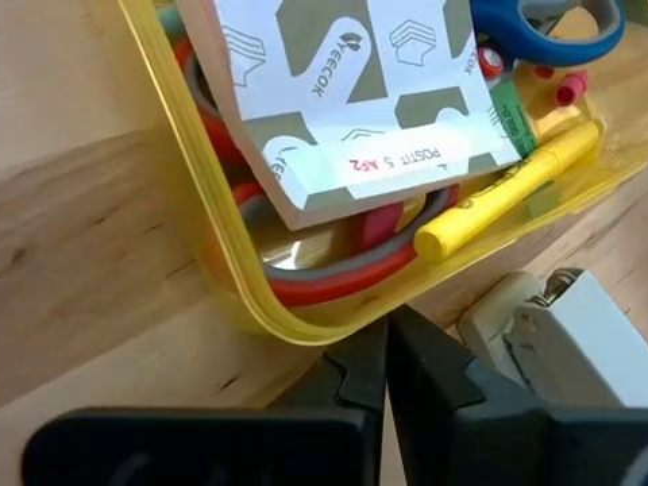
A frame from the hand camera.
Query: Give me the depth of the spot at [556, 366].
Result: Maybe 115 mm.
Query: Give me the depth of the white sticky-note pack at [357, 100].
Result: Maybe 107 mm.
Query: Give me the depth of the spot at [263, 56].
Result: Maybe 97 mm.
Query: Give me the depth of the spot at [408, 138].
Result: Maybe 113 mm.
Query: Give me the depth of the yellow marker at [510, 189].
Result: Maybe 129 mm.
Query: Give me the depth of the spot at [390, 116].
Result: Maybe 111 mm.
